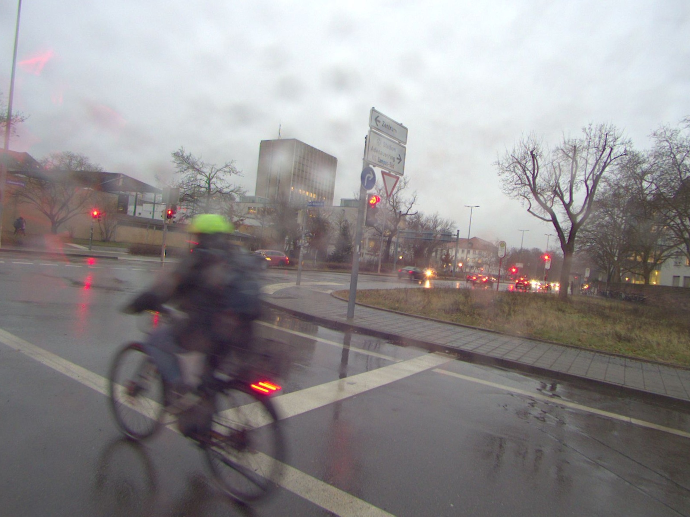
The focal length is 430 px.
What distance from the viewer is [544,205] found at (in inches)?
976

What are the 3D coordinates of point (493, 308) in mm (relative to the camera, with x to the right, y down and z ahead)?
(5114, 1663, 14296)

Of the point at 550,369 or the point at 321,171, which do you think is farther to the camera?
the point at 321,171

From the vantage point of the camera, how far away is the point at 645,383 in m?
7.21

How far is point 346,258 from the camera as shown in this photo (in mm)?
78589

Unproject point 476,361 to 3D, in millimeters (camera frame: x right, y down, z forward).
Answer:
(2585, 1947, 8158)

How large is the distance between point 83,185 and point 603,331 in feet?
149

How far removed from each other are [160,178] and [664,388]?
54603mm

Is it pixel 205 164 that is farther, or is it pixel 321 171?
pixel 205 164

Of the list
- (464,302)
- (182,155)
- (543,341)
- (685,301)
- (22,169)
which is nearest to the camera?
(543,341)

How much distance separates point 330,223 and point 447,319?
4.27 m

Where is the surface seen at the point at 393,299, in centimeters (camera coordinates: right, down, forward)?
(174, 140, 1505)

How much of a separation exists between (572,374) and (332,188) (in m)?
6.99

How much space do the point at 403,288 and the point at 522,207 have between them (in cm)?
1111

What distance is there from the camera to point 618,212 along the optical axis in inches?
1881

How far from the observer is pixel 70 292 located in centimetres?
1039

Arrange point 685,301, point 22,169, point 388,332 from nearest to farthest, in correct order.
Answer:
1. point 388,332
2. point 22,169
3. point 685,301

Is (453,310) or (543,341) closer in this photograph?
(543,341)

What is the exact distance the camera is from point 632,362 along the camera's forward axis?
8.89m

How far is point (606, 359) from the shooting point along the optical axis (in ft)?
28.5

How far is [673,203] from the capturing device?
3472 centimetres

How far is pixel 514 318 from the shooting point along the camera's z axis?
12.4m

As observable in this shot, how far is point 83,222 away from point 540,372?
57.0m
